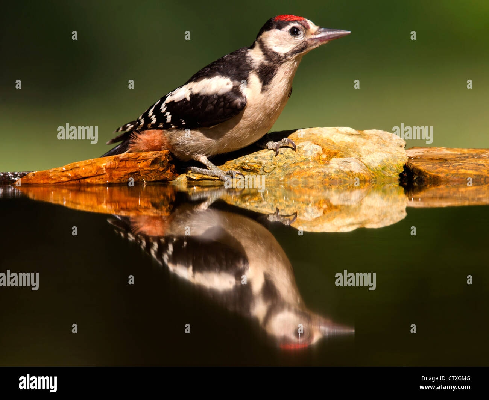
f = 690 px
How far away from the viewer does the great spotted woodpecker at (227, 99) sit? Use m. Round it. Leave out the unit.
0.52

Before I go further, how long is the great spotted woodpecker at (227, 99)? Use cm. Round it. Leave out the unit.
22

